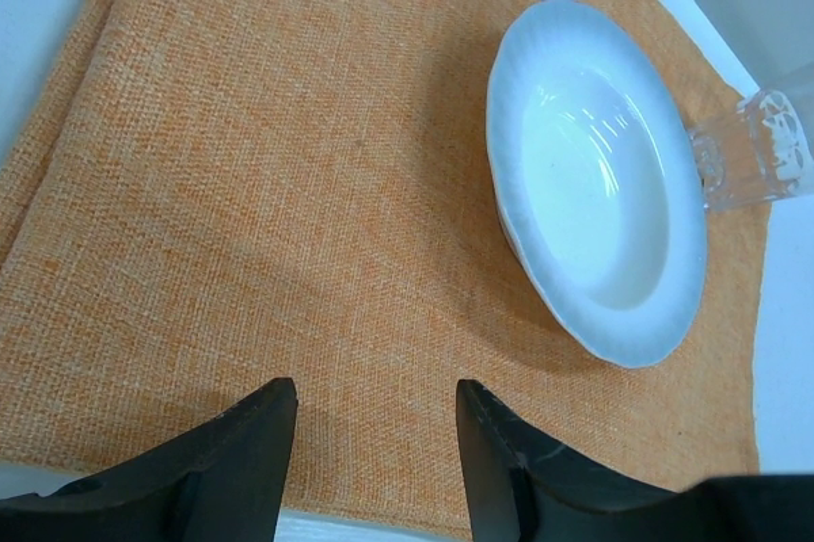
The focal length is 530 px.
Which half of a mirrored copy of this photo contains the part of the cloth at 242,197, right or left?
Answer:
Right
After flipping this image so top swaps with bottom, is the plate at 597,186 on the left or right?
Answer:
Right
